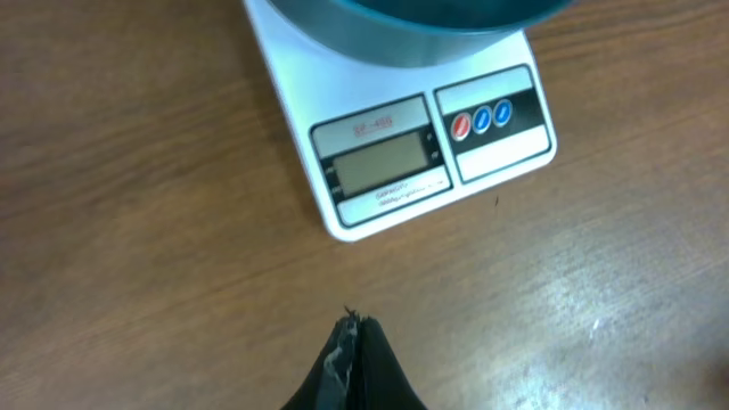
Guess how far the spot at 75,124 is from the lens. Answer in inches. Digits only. 7
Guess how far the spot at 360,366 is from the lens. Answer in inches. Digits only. 3
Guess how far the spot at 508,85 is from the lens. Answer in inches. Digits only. 9
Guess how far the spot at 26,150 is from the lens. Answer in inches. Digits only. 7
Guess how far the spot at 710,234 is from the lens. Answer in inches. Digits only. 11
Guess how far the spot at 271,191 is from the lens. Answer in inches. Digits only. 8
